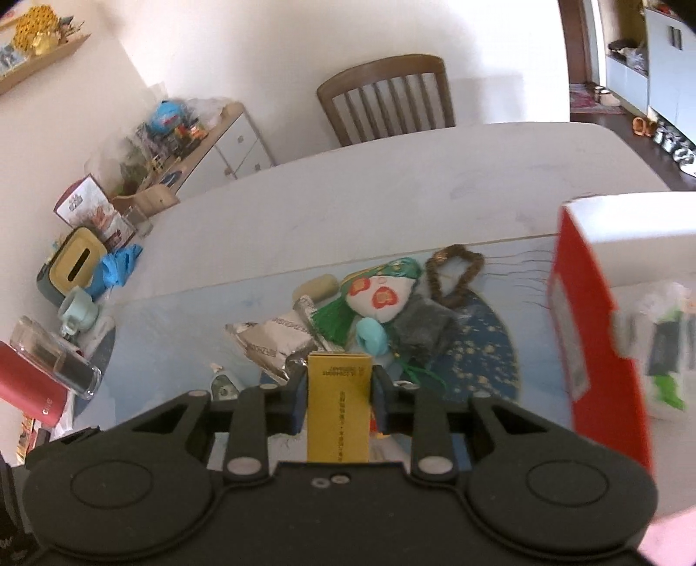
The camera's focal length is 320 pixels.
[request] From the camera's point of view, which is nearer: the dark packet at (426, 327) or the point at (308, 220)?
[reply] The nearer one is the dark packet at (426, 327).
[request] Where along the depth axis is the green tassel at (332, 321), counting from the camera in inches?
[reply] 12.4 in or so.
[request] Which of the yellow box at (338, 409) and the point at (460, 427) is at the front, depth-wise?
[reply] That's the point at (460, 427).
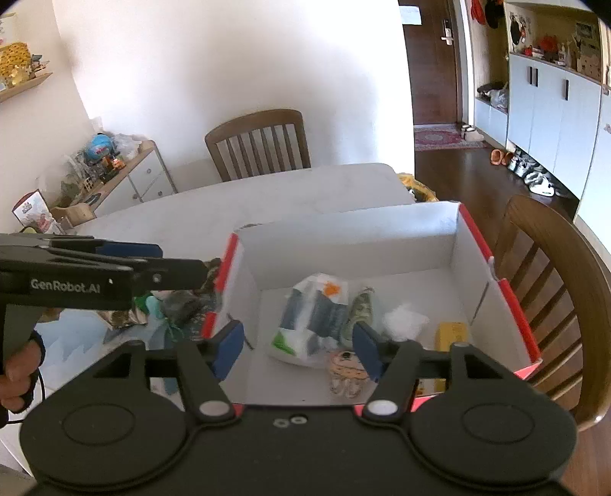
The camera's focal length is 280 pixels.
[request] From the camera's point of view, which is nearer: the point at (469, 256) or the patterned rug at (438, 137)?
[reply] The nearer one is the point at (469, 256).
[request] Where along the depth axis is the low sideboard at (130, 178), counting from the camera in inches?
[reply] 41.2 in or so.
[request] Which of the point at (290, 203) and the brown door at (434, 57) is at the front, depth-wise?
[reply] That's the point at (290, 203).
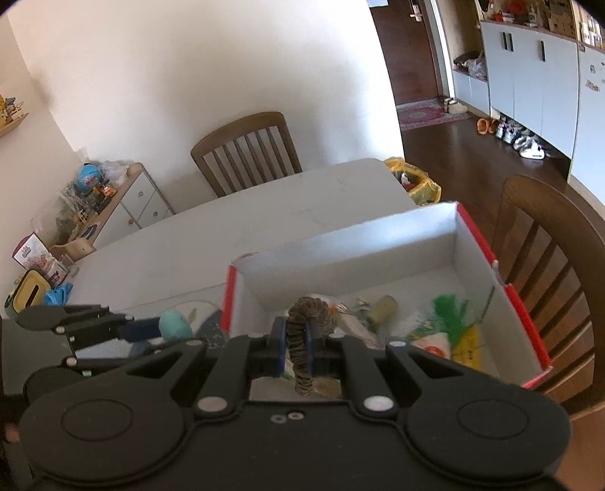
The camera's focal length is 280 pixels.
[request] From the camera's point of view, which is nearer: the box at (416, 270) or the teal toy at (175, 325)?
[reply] The nearer one is the teal toy.
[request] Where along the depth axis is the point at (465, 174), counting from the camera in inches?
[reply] 61.4 in or so.
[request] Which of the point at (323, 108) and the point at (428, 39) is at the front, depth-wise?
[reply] That's the point at (323, 108).
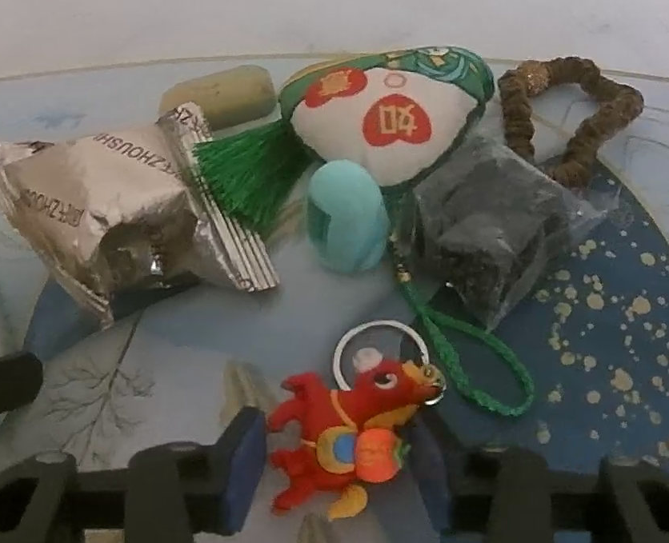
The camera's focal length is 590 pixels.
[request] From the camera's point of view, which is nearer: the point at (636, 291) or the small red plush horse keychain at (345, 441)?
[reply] The nearer one is the small red plush horse keychain at (345, 441).
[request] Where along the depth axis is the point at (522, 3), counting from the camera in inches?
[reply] 11.0 in or so.
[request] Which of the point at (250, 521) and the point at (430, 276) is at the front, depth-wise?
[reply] That's the point at (250, 521).
